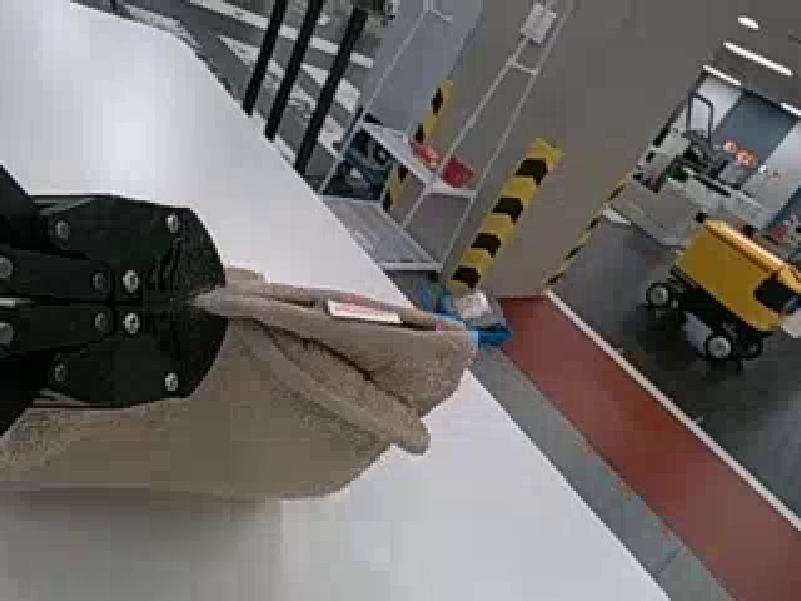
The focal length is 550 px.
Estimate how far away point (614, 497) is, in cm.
195.5
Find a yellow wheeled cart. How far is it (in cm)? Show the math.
Location: (734, 284)
Endpoints: (684, 251), (771, 331)
Span in the image = √((771 - 684)² + (331 - 251)²) = 118 px
Actual span ≈ 73.8 cm
Depth = focal length × actual span / span in the image = 550 × 73.8 / 118 = 344.0 cm
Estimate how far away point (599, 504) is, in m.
1.879
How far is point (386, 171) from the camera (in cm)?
293.3
